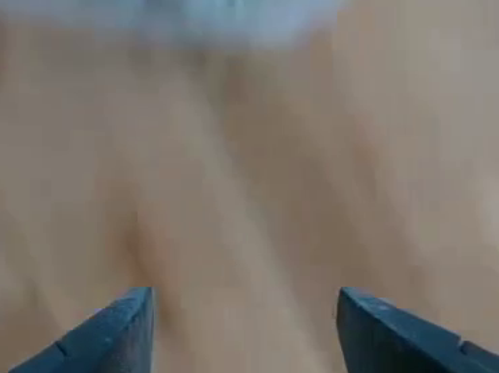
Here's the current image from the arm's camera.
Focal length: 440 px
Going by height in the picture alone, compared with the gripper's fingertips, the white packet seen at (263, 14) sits higher.
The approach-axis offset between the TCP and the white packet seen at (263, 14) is 0.090 m.
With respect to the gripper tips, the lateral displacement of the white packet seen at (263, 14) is 0.010 m right.
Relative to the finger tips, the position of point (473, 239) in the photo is higher.
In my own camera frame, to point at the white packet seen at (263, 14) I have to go up.
